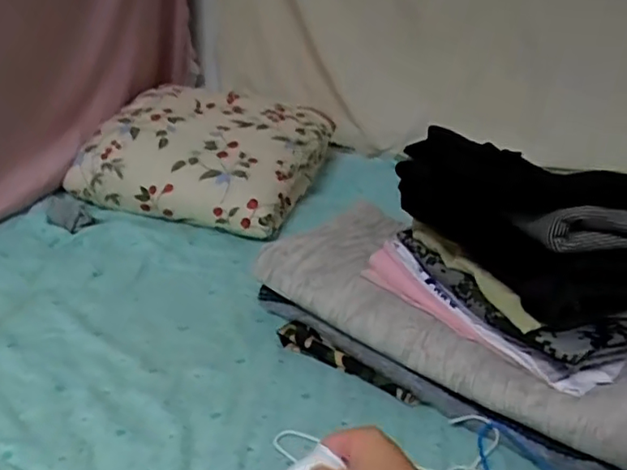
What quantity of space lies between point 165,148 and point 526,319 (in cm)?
87.1

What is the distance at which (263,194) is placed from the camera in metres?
1.229

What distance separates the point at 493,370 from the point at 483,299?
0.086 meters

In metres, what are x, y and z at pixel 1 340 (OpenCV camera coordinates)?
(-0.440, 0.149, 0.840)

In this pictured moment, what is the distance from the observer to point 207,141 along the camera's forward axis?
4.236 feet

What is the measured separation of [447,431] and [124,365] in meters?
0.435

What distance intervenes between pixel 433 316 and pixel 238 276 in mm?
415

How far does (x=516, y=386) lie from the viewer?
2.287 ft

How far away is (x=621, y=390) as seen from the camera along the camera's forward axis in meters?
0.684

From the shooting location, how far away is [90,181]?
1283 mm

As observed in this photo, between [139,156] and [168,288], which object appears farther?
[139,156]

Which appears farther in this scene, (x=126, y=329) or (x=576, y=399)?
(x=126, y=329)

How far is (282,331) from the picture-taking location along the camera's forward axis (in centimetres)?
89.3

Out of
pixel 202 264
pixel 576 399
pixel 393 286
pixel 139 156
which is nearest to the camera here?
pixel 576 399

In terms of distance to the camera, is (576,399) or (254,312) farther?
(254,312)

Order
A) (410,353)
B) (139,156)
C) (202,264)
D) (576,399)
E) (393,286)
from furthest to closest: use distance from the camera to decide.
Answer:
(139,156) → (202,264) → (393,286) → (410,353) → (576,399)

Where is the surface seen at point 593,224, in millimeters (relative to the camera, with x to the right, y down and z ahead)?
(283, -10, 605)

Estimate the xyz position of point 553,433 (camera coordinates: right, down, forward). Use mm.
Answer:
(268, 221, 665)

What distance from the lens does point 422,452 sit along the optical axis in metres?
0.694

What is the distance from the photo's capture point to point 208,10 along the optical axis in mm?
1805

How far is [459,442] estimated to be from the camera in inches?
27.92

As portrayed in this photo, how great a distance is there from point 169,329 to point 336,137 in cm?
110.0

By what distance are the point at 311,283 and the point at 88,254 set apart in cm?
49.3
